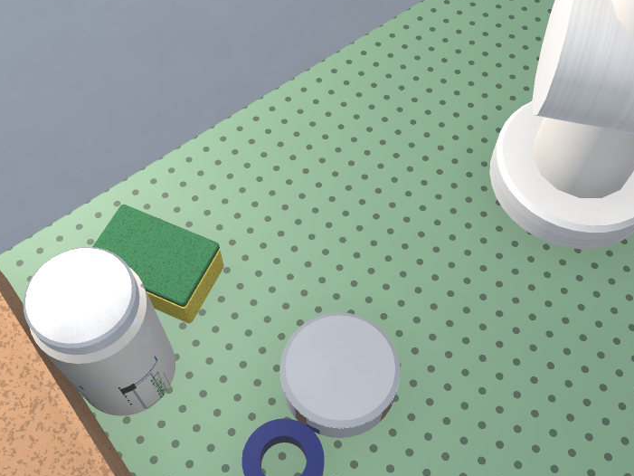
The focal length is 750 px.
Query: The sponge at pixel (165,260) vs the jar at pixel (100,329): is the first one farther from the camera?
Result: yes
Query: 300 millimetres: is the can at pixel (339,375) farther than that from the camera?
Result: yes
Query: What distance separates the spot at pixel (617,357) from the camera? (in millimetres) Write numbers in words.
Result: five hundred sixty-five millimetres
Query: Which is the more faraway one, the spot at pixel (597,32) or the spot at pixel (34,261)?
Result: the spot at pixel (34,261)
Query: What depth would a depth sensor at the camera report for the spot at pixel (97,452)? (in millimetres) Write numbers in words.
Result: four hundred eleven millimetres
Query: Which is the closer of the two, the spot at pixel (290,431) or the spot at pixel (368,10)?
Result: the spot at pixel (290,431)
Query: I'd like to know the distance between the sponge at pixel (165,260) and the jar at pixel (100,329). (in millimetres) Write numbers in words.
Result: one hundred thirty-seven millimetres
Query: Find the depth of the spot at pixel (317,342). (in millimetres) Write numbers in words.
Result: five hundred thirty-three millimetres
